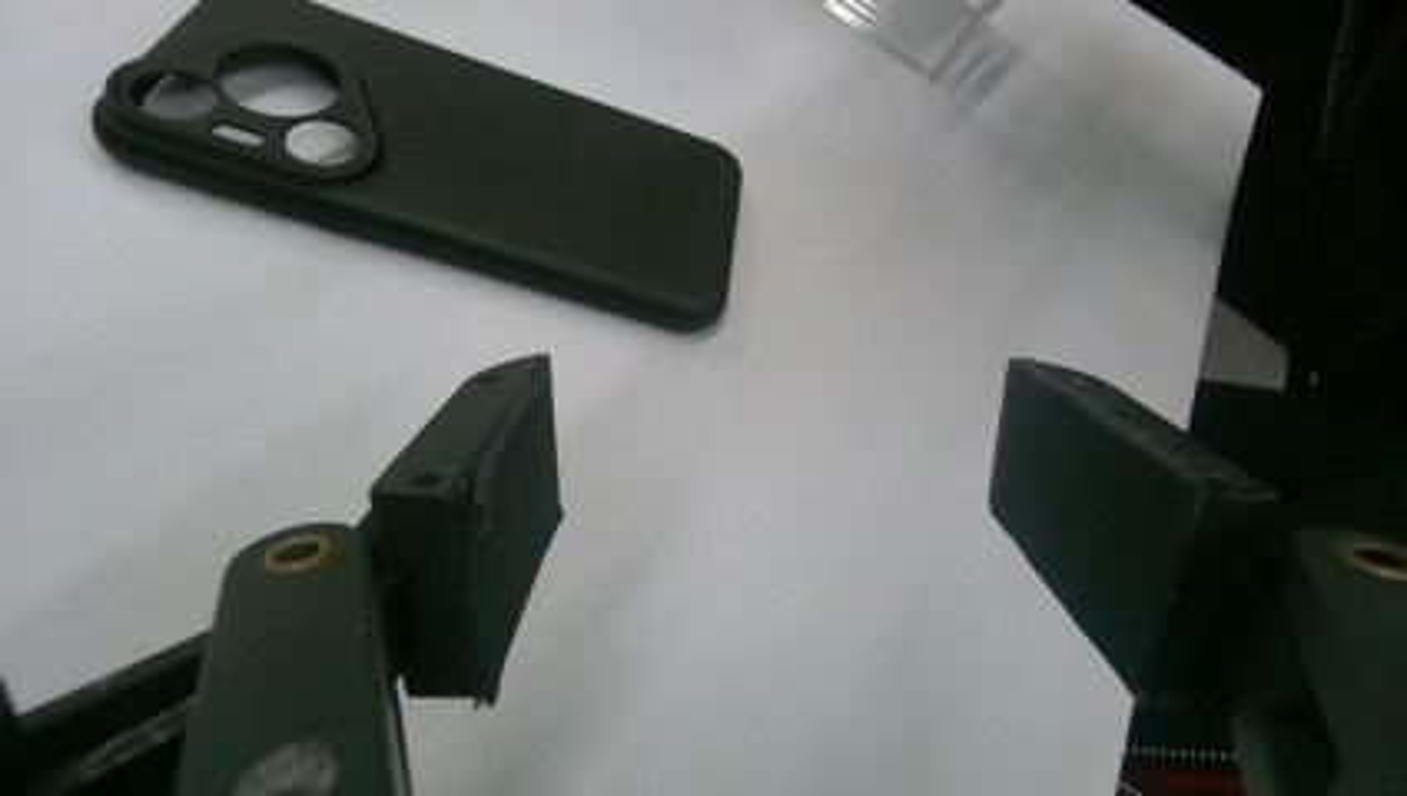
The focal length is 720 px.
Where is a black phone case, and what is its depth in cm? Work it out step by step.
Location: (506, 177)
Edges: (138, 59), (730, 243)
Apparent size = sqrt((730 - 138)**2 + (243 - 59)**2) = 620 px
Actual size ~ 16.0 cm
Distance = focal length * actual size / apparent size = 720 * 16.0 / 620 = 18.6 cm
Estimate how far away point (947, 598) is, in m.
0.18
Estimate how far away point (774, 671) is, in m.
0.16
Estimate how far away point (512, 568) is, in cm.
8.6
